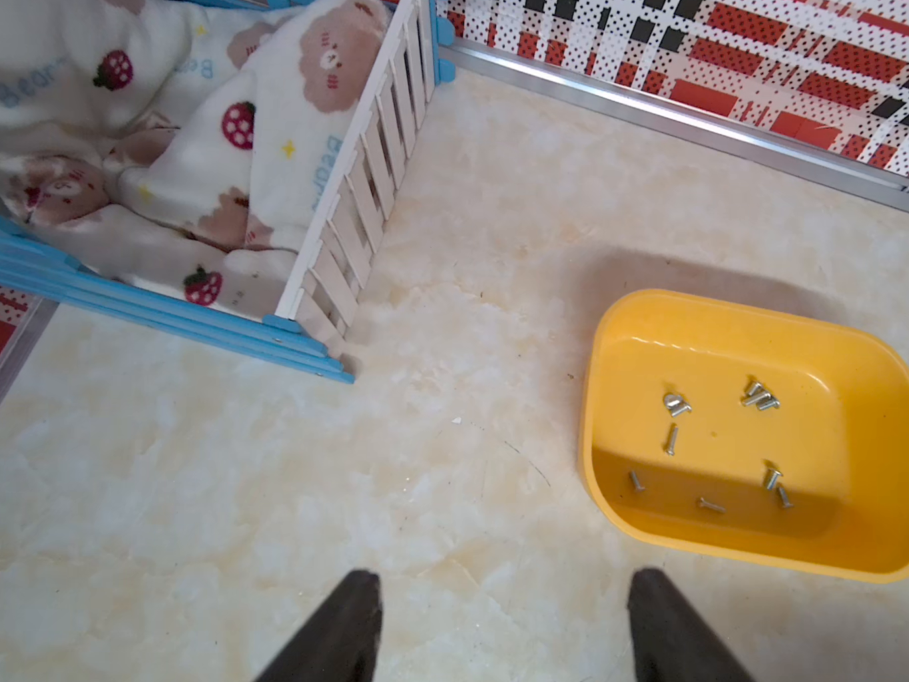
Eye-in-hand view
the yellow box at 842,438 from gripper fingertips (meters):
0.402
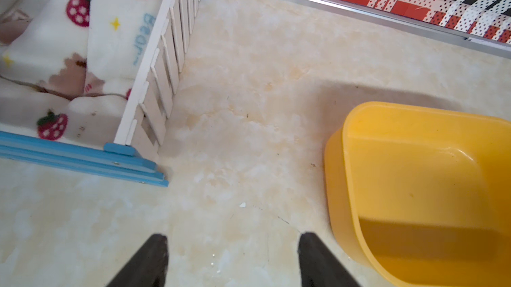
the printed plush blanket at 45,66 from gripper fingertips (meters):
0.256
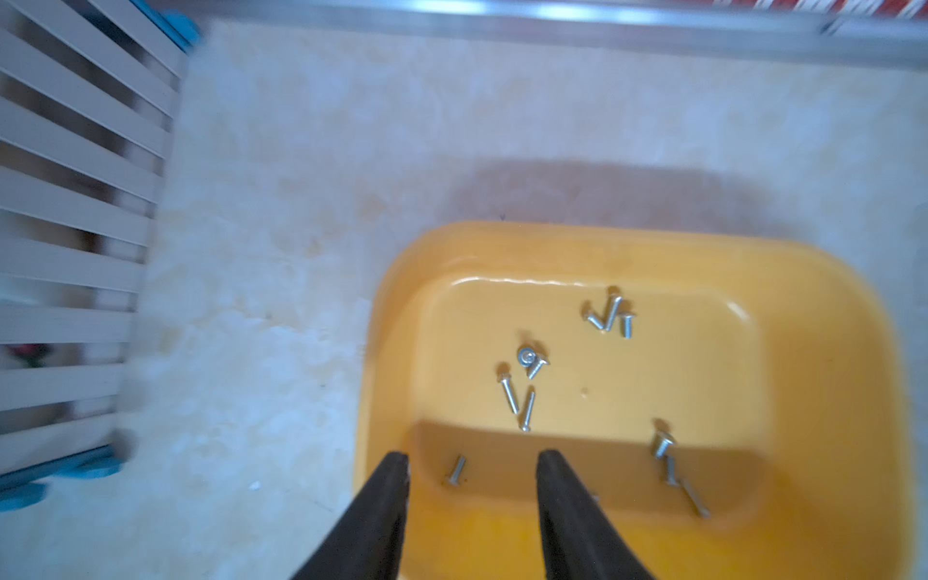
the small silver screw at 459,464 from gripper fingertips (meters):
0.120
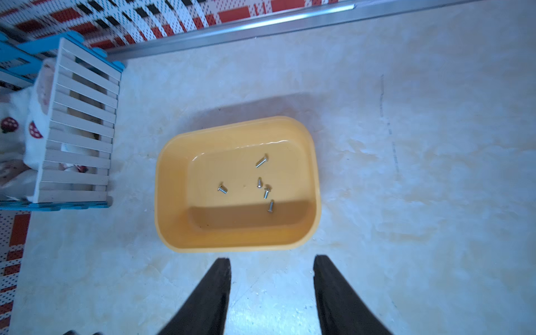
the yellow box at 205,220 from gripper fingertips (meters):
0.266
